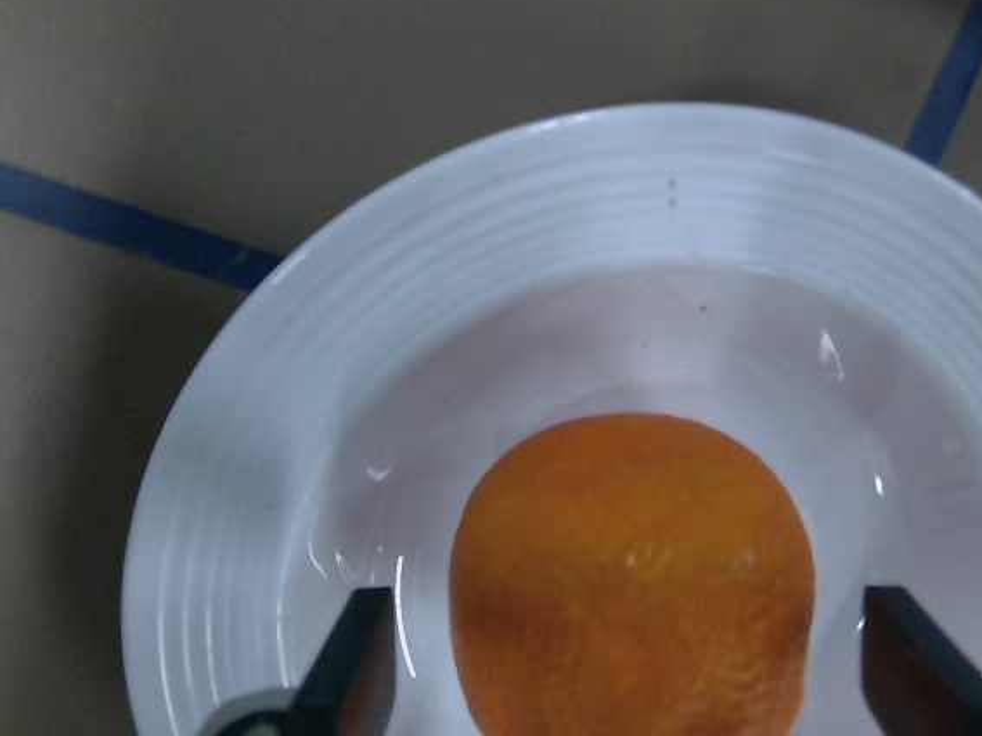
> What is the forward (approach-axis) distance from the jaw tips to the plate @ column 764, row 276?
14 mm
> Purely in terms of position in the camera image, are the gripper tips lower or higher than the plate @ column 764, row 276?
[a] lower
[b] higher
[a] lower
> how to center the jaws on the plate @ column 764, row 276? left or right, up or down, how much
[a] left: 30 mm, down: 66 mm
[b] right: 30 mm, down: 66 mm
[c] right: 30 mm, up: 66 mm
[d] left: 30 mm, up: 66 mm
[c] right: 30 mm, up: 66 mm
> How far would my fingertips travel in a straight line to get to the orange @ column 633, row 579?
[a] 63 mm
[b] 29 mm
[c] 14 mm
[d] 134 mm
[b] 29 mm
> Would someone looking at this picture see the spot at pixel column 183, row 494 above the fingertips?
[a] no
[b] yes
[b] yes
